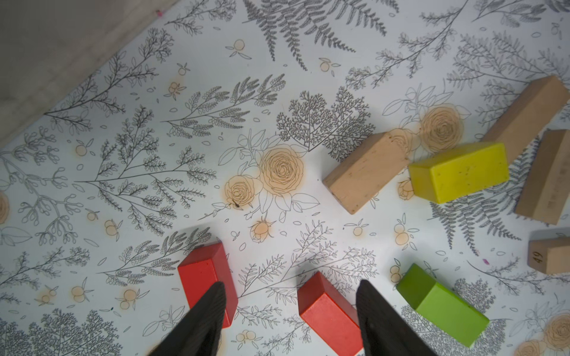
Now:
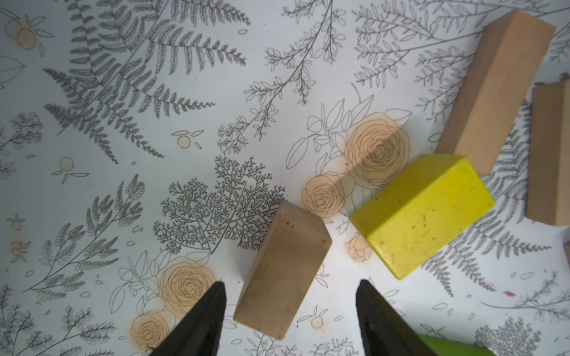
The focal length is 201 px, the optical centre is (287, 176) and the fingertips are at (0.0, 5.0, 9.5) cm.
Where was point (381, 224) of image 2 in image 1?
[442, 162]
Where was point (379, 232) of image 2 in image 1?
[440, 166]
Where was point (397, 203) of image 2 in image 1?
[452, 156]
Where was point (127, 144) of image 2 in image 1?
[287, 51]
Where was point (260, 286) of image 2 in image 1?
[356, 171]
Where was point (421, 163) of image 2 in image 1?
[468, 145]
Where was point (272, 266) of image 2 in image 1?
[365, 162]
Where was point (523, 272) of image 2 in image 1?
[499, 250]
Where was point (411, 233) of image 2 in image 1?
[457, 176]
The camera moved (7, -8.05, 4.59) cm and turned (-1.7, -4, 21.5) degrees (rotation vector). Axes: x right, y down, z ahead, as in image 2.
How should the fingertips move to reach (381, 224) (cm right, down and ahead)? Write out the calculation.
In image 1: (442, 162)
Lens distortion: small
Corrected for the turn = (442, 162) rotated by (1.7, 4, -21.5) degrees = (448, 93)
Disparity in y = 93 - 224 = -131 px
Pixels from centre = 93 - 176 = -83 px
Depth = (focal length * move down - pixels from centre * move ahead) / disparity = (201 * (-8.05) - (-83) * 4.59) / (-131) = (-1618.05 - (-380.97)) / (-131) = -1237.08 / (-131) = 9.4 cm
Right of the camera: about 4.4 cm
Down from the camera: about 2.1 cm
Offset = (right, down, depth) - fingertips = (4.4, 2.1, 9.4) - (0.0, 5.0, 9.5) = (4.4, -2.9, -0.1) cm
Between the fingers? no
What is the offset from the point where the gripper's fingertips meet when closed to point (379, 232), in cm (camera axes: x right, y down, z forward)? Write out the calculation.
In image 1: (440, 166)
Lens distortion: small
Corrected for the turn = (440, 166) rotated by (1.7, 4, -21.5) degrees = (447, 98)
Disparity in y = 98 - 232 = -134 px
Pixels from centre = 98 - 176 = -78 px
Depth = (focal length * move down - pixels from centre * move ahead) / disparity = (201 * (-8.05) - (-78) * 4.59) / (-134) = (-1618.05 - (-358.02)) / (-134) = -1260.03 / (-134) = 9.4 cm
Right of the camera: about 4.3 cm
Down from the camera: about 2.4 cm
Offset = (right, down, depth) - fingertips = (4.3, 2.4, 9.4) - (0.0, 5.0, 9.5) = (4.3, -2.6, -0.1) cm
Between the fingers? no
